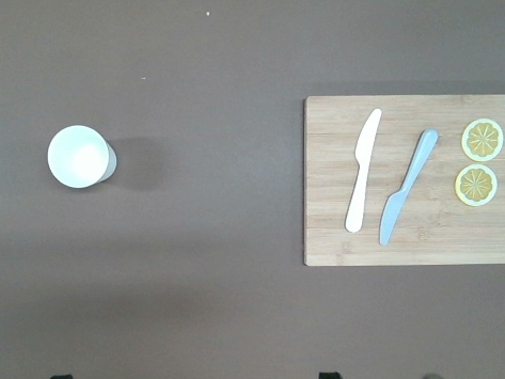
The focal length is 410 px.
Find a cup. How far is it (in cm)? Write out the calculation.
Position in the image: (82, 160)
Edges: (56, 134), (102, 180)
Span in the image = √((102 − 56)² + (180 − 134)²) = 65 px
Physical span ≈ 8.0 cm
Depth = focal length × physical span ÷ span in the image = 410 × 8.0 ÷ 65 = 50.5 cm
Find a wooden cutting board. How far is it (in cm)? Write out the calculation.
Position in the image: (440, 230)
Edges: (423, 95), (423, 264)
Span in the image = 264 − 95 = 169 px
Physical span ≈ 23.9 cm
Depth = focal length × physical span ÷ span in the image = 410 × 23.9 ÷ 169 = 58.0 cm
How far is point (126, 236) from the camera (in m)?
0.604
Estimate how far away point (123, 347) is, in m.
0.618
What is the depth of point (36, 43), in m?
0.580
